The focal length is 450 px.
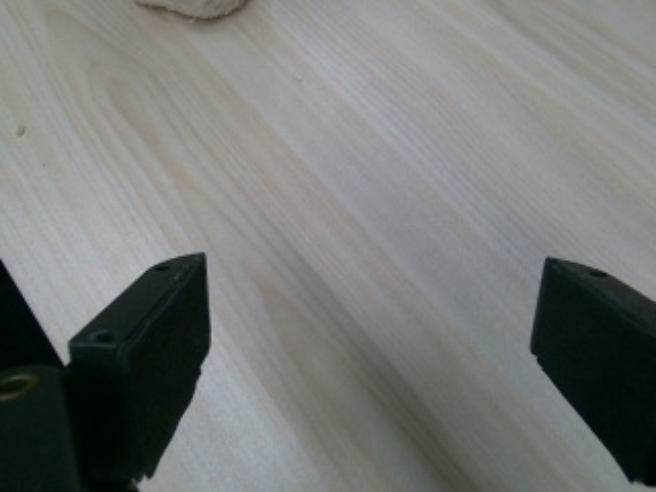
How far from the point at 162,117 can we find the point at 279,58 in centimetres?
5.1

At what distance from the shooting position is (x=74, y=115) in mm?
175

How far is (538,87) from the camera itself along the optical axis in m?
0.162

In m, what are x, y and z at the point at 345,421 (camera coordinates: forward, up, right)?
(0.136, -0.053, 0.005)

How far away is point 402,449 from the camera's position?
0.132m

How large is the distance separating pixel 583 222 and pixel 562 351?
0.244ft

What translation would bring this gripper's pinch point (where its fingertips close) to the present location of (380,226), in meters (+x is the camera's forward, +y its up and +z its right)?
(0.040, 0.013, 0.009)

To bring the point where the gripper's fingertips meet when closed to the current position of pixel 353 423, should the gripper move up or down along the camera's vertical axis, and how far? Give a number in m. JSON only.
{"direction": "down", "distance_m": 0.048}

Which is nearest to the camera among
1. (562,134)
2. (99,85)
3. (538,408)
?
(538,408)

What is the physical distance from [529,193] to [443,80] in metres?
0.053

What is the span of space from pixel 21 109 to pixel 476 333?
0.632 feet

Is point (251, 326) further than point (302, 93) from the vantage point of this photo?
No

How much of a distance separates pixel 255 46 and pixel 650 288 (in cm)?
16.5

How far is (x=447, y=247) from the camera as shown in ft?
0.487

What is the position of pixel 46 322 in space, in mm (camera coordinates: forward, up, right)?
(152, -26, -97)

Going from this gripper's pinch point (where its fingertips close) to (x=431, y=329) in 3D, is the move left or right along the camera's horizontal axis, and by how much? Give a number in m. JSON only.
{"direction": "right", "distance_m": 0.024}

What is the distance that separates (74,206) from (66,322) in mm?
43

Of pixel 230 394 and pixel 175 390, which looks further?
pixel 230 394

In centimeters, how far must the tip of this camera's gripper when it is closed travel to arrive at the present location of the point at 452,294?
4.6

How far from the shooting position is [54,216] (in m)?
0.163

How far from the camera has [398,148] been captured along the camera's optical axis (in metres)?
0.160

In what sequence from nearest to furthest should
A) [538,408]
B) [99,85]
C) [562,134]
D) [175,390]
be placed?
[175,390]
[538,408]
[562,134]
[99,85]

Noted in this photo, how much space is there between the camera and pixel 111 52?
0.182 m

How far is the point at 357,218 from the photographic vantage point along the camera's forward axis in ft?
0.504

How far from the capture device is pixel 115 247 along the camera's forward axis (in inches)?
6.20

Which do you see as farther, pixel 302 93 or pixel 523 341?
pixel 302 93

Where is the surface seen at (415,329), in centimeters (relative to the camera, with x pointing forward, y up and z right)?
(14.2, -2.6, 2.8)
